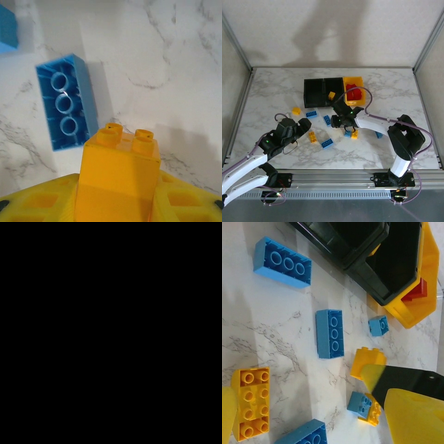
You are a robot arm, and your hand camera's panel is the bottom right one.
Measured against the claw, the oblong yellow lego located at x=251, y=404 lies left.
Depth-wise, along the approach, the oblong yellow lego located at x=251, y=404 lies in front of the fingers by 5.2 cm.
